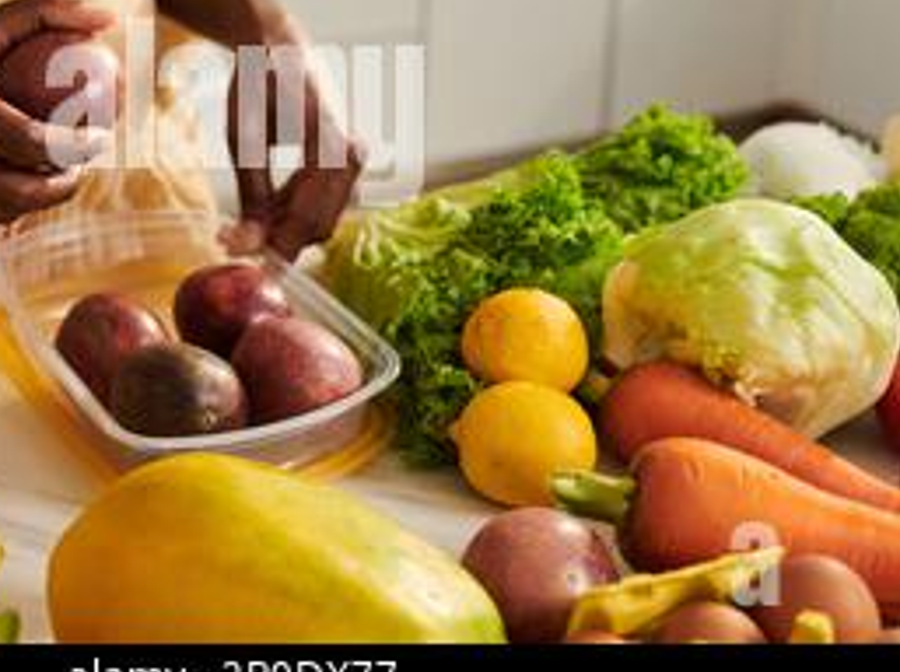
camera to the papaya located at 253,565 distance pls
0.939 metres
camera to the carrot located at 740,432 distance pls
1.088 metres
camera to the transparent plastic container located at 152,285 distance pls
1.278 metres
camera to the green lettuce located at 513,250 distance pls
1.207 metres
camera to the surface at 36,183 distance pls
1.114 metres
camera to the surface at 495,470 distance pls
1.102 metres
